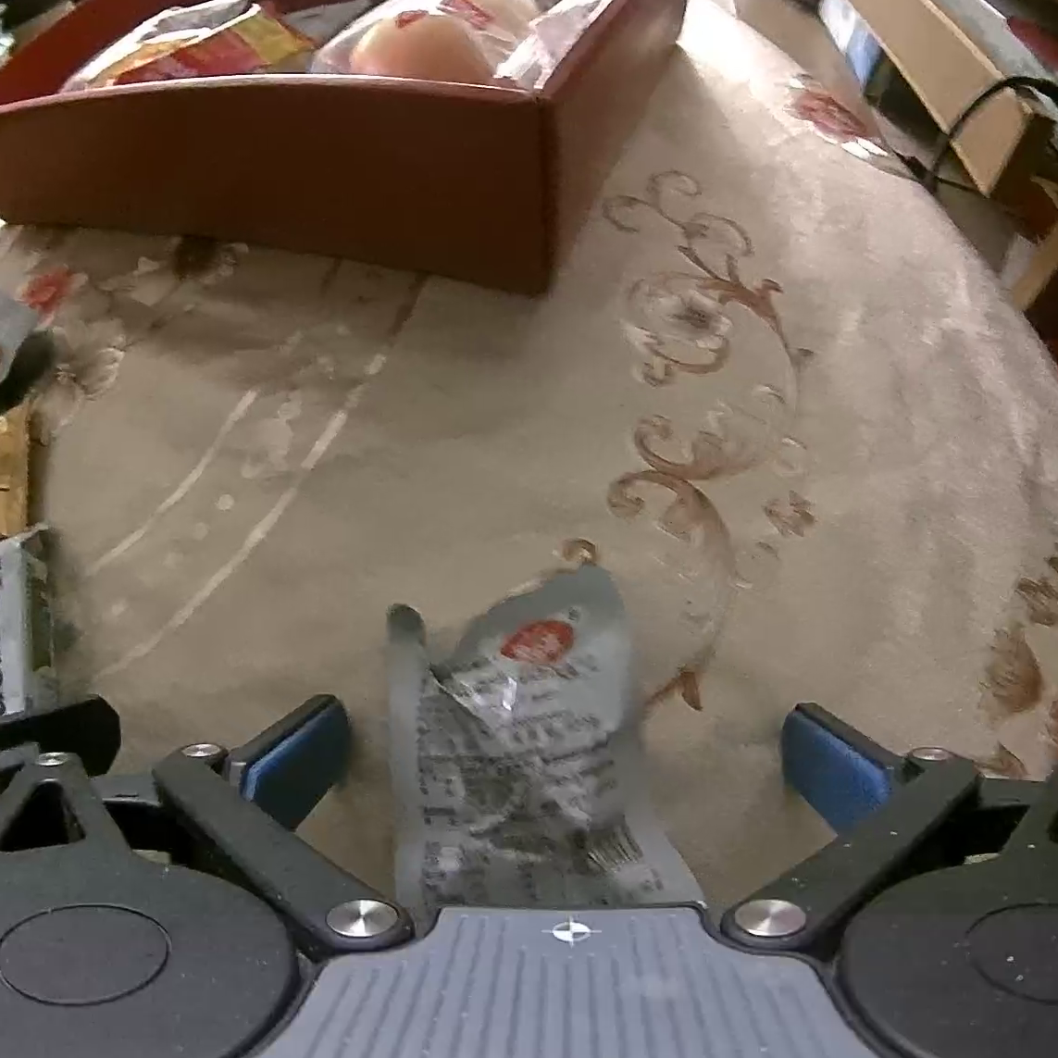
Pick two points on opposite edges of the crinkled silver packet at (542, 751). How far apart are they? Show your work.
Real size ≈ 5.5 cm
Edges: (393, 784), (635, 731)
Size in pixels = √((635 - 393)² + (784 - 731)²) = 248 px
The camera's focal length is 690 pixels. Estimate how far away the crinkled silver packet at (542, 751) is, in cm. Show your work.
Depth = focal length · real size / size in pixels = 690 · 5.5 / 248 = 15.3 cm
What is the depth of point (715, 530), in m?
0.165
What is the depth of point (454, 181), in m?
0.153
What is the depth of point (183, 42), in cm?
18.8
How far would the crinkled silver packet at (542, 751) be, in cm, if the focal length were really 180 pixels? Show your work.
Depth = focal length · real size / size in pixels = 180 · 5.5 / 248 = 4.0 cm
